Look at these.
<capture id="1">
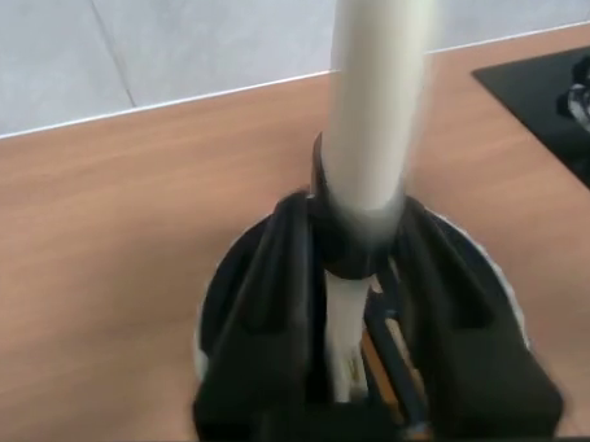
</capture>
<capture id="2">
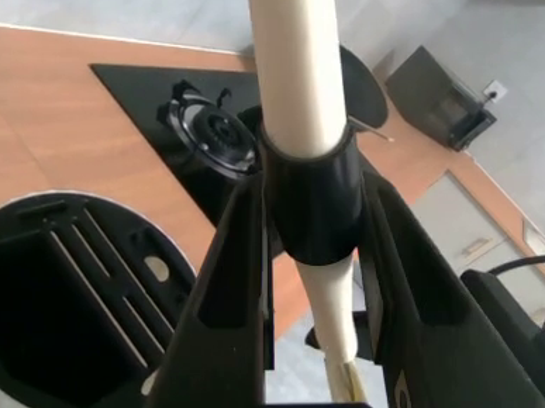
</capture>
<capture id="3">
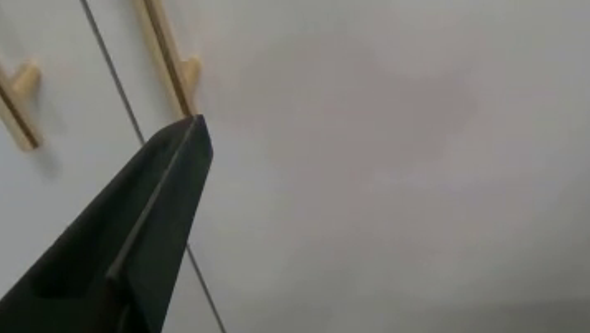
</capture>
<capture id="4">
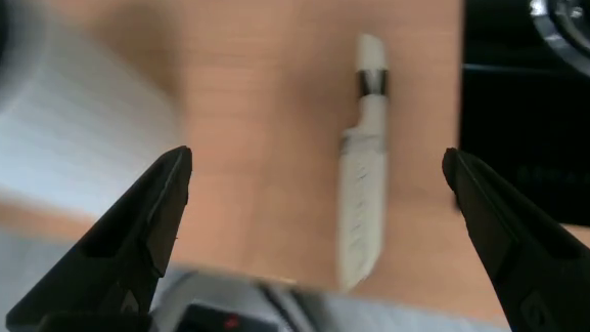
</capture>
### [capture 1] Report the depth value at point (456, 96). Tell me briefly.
The depth is 610 mm.

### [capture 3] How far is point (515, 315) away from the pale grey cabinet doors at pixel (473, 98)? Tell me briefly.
It's about 252 mm.

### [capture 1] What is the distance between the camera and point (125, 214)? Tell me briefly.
475 mm from the camera.

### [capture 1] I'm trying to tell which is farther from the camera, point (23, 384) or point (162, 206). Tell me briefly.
I think point (162, 206).

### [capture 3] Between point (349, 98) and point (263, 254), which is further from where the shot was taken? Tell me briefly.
I think point (263, 254).

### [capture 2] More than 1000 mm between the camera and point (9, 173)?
No

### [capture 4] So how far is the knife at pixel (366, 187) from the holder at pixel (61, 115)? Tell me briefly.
They're about 258 mm apart.

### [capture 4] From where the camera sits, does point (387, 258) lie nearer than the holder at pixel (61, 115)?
No

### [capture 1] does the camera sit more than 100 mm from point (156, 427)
Yes

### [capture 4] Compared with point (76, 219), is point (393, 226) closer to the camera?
Yes

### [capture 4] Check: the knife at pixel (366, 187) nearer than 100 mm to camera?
No

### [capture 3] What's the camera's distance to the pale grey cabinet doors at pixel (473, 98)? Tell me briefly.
260 mm or so.

